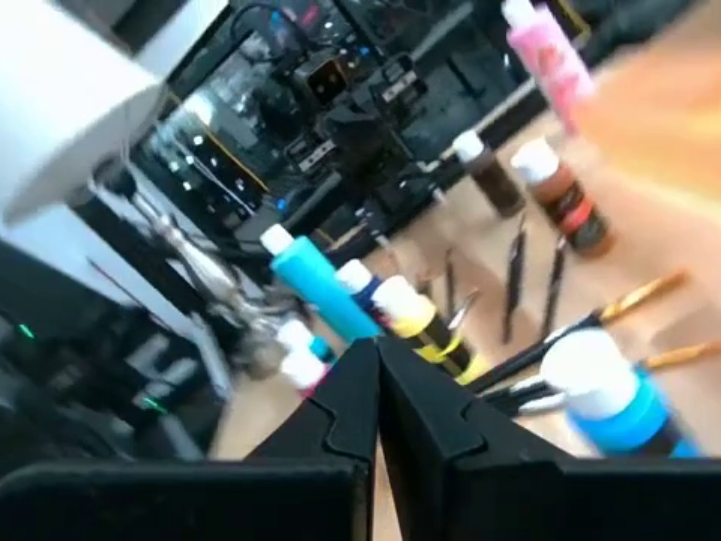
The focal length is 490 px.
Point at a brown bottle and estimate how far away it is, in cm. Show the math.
Location: (555, 187)
Endpoints: (523, 144), (604, 253)
Apparent span = √((604 - 523)² + (253 - 144)²) = 136 px
Physical span ≈ 10.5 cm
Distance = focal length × physical span / apparent span = 490 × 10.5 / 136 = 37.8 cm
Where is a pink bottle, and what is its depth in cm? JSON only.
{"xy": [541, 44], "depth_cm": 52.0}
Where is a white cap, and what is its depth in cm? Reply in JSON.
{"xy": [585, 368], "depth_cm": 17.6}
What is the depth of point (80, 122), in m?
0.500
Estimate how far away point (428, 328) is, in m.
0.354
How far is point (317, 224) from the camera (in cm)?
108.8
